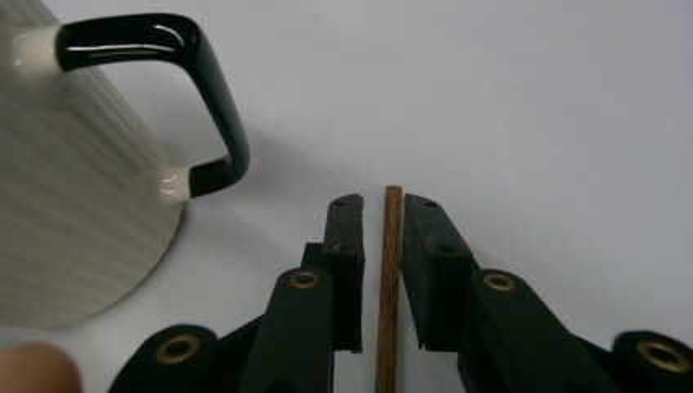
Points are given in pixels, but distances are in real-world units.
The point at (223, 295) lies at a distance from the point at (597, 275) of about 0.14 m.
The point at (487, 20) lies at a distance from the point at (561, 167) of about 0.10 m.
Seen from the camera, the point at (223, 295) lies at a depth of 0.13 m.
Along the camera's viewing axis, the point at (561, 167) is 0.15 m out.
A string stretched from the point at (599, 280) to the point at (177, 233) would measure 0.16 m.
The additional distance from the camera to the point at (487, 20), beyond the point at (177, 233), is 0.05 m.
